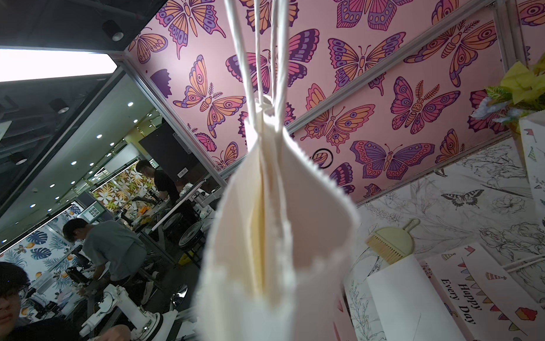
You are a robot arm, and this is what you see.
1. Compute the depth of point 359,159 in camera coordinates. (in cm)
79.9 cm
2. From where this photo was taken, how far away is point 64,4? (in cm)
185.5 cm
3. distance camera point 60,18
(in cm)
193.7 cm
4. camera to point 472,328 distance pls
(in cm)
40.3 cm
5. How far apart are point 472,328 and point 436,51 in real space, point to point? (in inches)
26.7 in
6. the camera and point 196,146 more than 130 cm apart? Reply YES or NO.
NO
